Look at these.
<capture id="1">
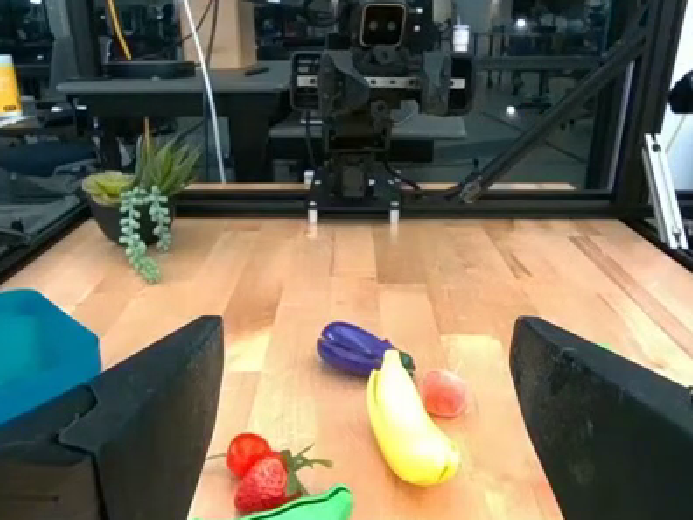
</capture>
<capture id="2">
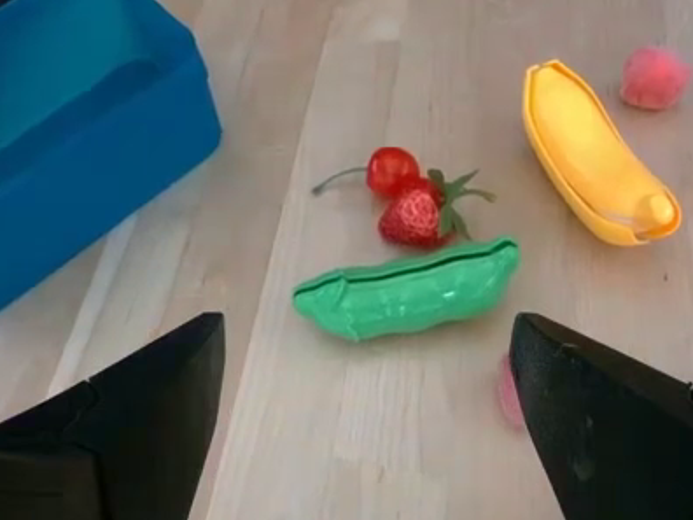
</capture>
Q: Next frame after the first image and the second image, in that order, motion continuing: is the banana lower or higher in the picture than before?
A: higher
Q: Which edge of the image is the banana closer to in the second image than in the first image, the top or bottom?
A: top
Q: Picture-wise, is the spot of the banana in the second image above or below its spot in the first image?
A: above
